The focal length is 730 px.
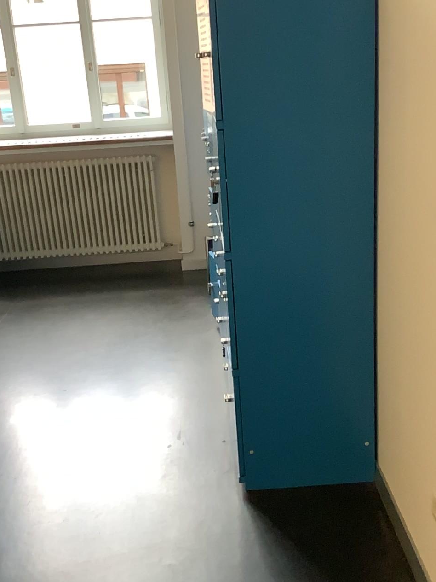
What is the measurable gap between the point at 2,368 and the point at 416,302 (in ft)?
8.44

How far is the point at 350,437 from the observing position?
2.63 metres

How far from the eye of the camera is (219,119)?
2306mm

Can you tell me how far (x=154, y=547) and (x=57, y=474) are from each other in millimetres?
627

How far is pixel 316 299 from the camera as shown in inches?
97.0

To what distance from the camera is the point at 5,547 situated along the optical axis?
2.44 metres

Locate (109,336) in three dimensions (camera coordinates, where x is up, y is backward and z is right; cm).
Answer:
(-27, -427, -63)

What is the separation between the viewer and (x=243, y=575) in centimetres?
224

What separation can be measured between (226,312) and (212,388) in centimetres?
111

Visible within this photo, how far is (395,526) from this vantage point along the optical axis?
7.78 feet

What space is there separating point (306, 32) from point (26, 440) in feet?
6.59

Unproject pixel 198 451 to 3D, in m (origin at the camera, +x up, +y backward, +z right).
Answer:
(-0.64, -2.97, -0.08)

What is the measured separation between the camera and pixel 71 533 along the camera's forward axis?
2491mm

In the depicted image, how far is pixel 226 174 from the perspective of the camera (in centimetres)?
234

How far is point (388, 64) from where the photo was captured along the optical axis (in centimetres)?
208

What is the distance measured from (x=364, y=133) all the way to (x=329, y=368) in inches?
31.6

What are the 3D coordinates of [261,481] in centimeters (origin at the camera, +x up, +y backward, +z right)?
(-69, -265, 16)

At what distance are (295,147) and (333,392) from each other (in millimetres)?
865
